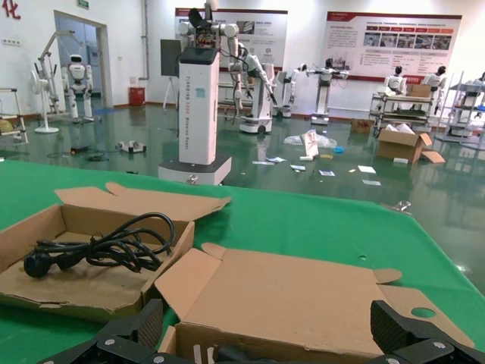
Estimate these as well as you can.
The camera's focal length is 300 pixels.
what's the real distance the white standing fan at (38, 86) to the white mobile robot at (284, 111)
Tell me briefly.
About 467.5 centimetres, straight-line.

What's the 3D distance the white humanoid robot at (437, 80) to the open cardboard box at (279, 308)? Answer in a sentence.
My estimate is 639.5 centimetres.

